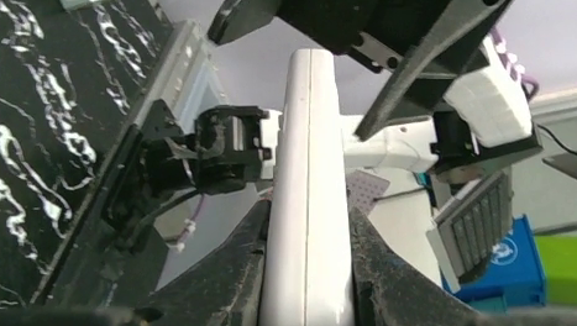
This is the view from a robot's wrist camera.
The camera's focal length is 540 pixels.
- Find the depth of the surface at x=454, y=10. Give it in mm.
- 208 millimeters
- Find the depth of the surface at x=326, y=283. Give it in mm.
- 92 millimeters
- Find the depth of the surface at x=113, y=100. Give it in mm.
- 594 millimeters
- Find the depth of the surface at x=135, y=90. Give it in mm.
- 642 millimeters
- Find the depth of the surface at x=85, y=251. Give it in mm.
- 508 millimeters
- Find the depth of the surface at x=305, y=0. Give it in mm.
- 255 millimeters
